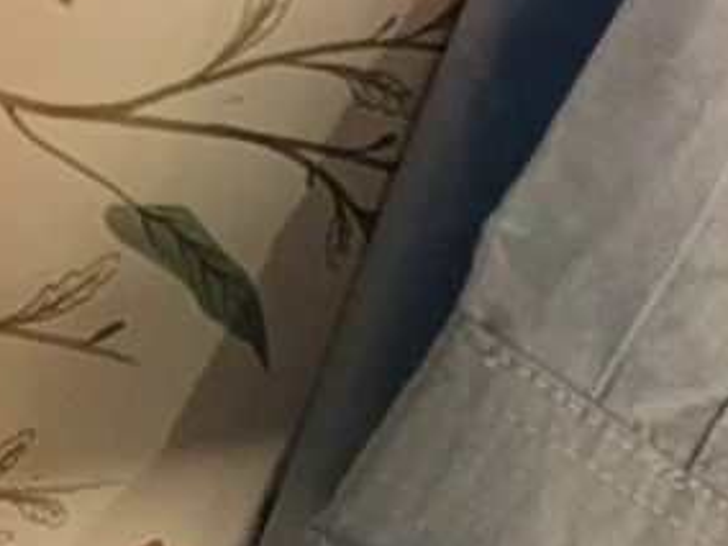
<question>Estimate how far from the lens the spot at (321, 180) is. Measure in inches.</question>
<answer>4.4 inches</answer>
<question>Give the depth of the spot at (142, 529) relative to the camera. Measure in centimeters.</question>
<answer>11.2 centimeters</answer>
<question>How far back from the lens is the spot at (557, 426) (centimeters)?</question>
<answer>10.5 centimeters</answer>
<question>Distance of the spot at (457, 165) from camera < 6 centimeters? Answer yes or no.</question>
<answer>No</answer>
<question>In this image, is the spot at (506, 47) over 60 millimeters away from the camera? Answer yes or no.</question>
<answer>Yes</answer>
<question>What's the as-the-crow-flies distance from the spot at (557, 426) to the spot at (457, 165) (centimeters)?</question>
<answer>3.8 centimeters</answer>
